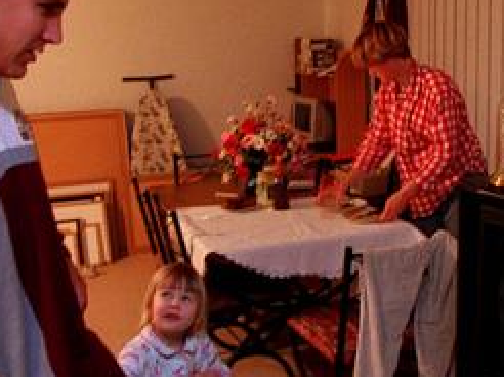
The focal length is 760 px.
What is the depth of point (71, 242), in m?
5.52
